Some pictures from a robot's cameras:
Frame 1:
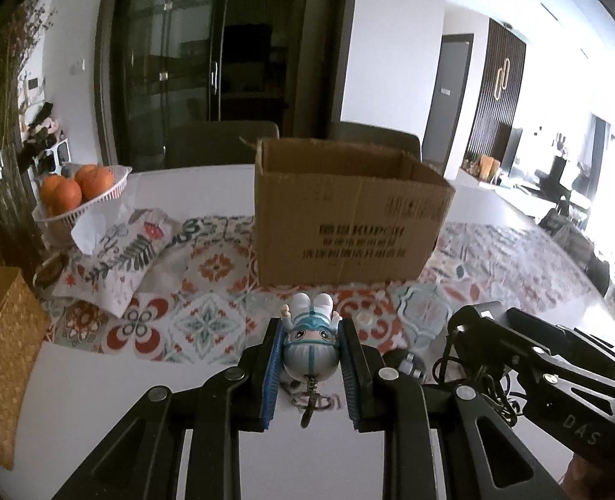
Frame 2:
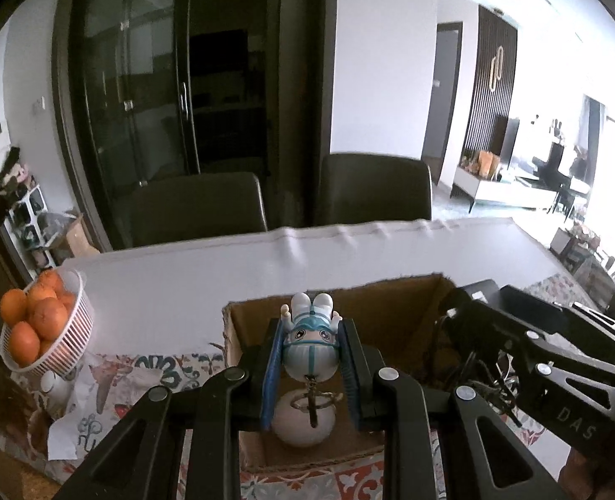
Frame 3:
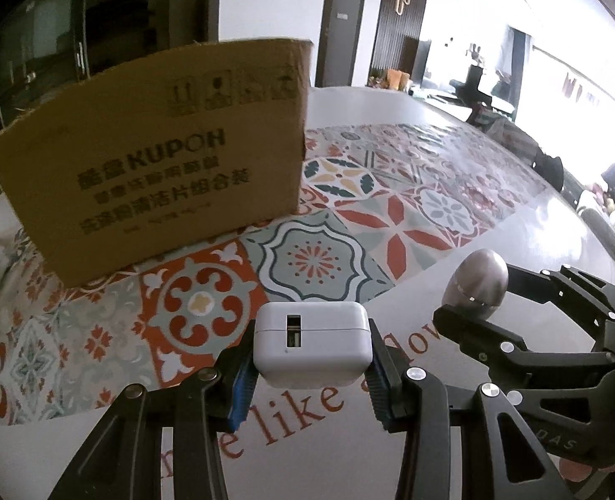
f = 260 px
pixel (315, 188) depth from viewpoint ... 26.9 cm
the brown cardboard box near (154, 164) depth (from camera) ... 13.7 cm
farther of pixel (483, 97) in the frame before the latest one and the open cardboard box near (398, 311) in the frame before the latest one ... Pixel (483, 97) in the frame before the latest one
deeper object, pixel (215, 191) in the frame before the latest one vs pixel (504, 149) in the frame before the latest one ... Pixel (504, 149) in the frame before the latest one
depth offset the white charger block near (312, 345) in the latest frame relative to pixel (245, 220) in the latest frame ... -13.1 cm
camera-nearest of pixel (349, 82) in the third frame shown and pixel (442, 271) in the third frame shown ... Pixel (442, 271) in the third frame shown
